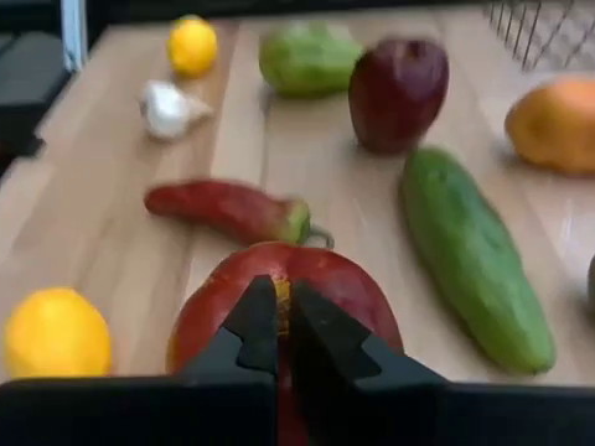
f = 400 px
Who's farther from the camera here, the cucumber at (x=465, y=247) or the dark red apple? -> dark red apple
Tell me how far it is between the cucumber at (x=465, y=247) and the dark red apple at (x=402, y=72). I need it in cm. No need to be exact. Digits only. -> 13
Estimate the dark red apple's real width, not how big it looks in the image. I need it in cm. No need to be exact. Digits only. -> 7
how long is the cucumber at (x=465, y=247) actually, not in the image
I need it in cm. No need to be exact. Digits only. -> 15
